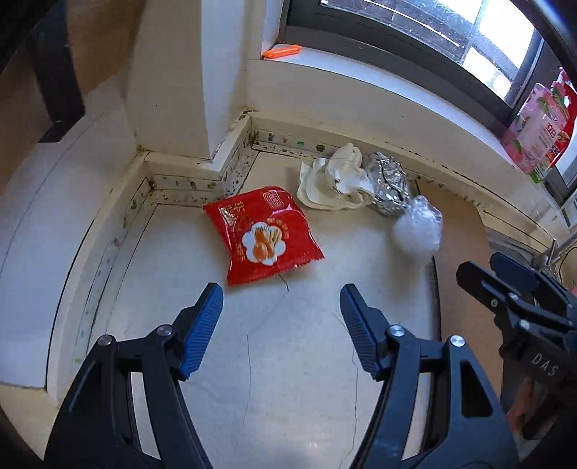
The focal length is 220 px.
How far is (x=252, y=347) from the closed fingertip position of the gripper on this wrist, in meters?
0.061

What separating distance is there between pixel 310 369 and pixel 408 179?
263 millimetres

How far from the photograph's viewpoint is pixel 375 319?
3.13 inches

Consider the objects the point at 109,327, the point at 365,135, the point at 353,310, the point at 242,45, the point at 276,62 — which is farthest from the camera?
the point at 365,135

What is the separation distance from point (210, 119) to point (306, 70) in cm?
12.2

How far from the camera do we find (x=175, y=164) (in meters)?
0.189

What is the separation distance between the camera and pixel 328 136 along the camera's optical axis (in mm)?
253

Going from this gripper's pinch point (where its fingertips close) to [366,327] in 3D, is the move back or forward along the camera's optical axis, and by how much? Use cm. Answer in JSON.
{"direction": "back", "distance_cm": 5.4}

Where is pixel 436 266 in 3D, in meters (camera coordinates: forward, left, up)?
(0.198, -0.165, -0.042)

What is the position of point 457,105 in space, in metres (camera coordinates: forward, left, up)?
(0.255, -0.303, 0.213)

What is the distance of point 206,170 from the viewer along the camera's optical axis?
0.622 ft

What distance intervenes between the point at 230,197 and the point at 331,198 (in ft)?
0.313

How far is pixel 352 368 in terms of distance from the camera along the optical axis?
0.474 feet

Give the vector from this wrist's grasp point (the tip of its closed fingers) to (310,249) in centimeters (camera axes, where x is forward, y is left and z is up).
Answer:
(5.3, -2.2, 1.6)

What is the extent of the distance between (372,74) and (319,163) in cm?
16.0

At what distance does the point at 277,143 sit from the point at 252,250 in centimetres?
15.5

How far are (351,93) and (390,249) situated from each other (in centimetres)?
17.8

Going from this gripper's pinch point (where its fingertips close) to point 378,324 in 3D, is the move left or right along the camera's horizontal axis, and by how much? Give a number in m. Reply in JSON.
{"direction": "right", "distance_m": 0.037}

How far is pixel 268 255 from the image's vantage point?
17.6cm

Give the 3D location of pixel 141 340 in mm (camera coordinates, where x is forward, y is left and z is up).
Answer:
(67, 57, -45)

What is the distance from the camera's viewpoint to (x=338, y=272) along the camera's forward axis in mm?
190

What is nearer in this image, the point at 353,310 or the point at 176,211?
the point at 353,310

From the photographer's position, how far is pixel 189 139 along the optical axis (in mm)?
177

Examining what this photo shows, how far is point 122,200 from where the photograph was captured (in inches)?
6.55

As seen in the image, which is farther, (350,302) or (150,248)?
(150,248)

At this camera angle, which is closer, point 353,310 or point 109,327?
point 353,310

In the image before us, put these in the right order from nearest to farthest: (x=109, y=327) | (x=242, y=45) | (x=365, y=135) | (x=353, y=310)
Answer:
(x=353, y=310), (x=109, y=327), (x=242, y=45), (x=365, y=135)
